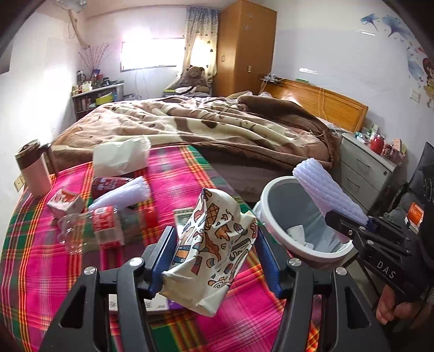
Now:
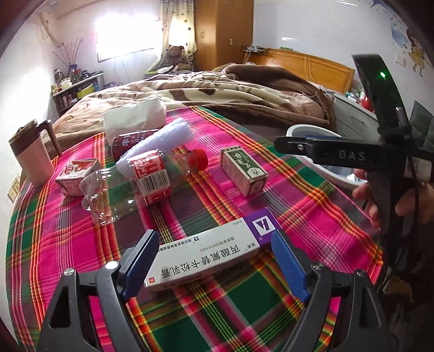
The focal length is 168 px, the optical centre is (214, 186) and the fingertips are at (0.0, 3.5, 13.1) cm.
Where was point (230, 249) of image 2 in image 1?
[145, 304]
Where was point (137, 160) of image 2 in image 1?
[96, 215]
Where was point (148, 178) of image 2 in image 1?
[102, 232]
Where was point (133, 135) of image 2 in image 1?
[108, 181]
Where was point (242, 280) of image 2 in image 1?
[157, 326]
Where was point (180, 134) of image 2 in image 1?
[136, 195]
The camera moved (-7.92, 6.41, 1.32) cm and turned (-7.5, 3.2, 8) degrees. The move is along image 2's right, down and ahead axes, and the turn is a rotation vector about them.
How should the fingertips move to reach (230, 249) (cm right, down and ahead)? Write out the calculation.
Same point in image 1: (145, 304)
Lens distortion: too large to triangulate
Depth ~ 13.5 cm
Right of the camera ~ 1.4 cm
Down from the camera ~ 5.3 cm
Offset = (right, down, depth) - fingertips = (1.4, 5.3, 13.5) - (0.0, 3.5, 13.1) = (1.4, 1.8, 0.4) cm
Between the fingers? no
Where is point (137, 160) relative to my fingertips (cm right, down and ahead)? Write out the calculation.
Same point in image 1: (96, 215)
Lens distortion: too large to triangulate
Depth ~ 16.1 cm
Right of the camera ~ -8.1 cm
Down from the camera ~ -2.8 cm
Offset = (right, down, depth) - fingertips = (-8.1, -2.8, 16.1) - (0.0, 3.5, 13.1) = (-8.1, -6.3, 3.0) cm
Between the fingers? no
